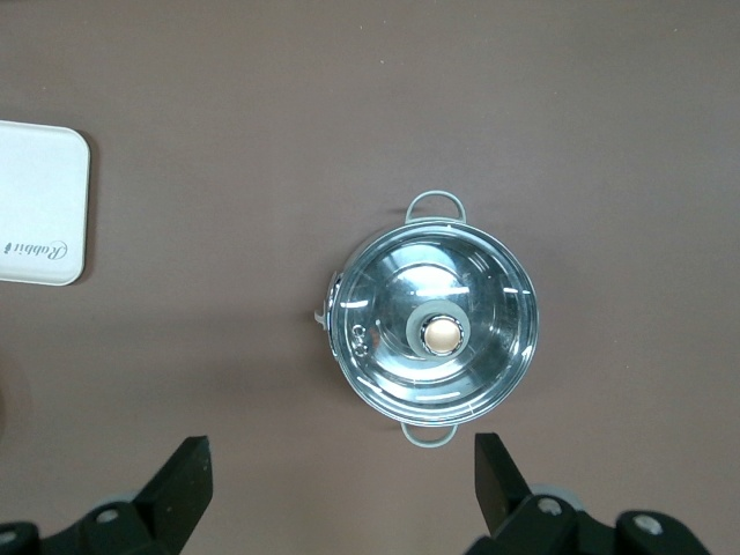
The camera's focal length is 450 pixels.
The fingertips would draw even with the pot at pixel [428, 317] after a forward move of 12 inches.
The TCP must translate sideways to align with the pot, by 3 inches right.
